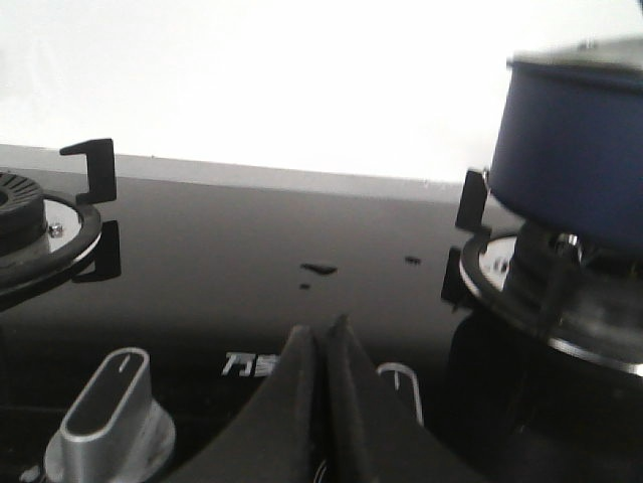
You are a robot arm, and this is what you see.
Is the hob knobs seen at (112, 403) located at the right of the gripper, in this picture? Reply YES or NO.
NO.

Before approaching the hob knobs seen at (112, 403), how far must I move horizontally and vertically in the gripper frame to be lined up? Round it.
Left: 7 cm, down: 4 cm.

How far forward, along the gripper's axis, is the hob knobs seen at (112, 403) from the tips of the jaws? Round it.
3 cm.

